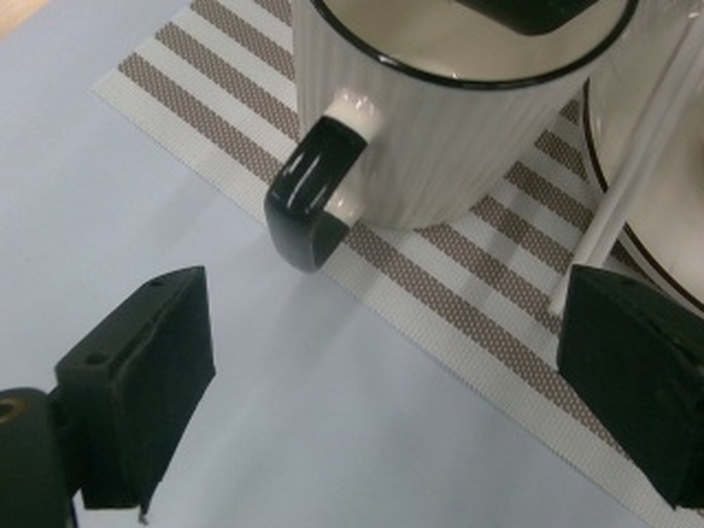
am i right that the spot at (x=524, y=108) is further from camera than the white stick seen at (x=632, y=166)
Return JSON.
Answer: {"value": false}
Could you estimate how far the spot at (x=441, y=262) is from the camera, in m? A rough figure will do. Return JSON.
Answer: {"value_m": 0.19}
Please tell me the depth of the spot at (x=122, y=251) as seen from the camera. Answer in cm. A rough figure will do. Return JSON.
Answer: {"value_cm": 18}
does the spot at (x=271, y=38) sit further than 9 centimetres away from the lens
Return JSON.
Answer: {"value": true}
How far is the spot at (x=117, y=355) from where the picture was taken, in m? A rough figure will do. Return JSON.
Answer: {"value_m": 0.06}
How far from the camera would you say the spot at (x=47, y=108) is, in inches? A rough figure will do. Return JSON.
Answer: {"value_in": 8}
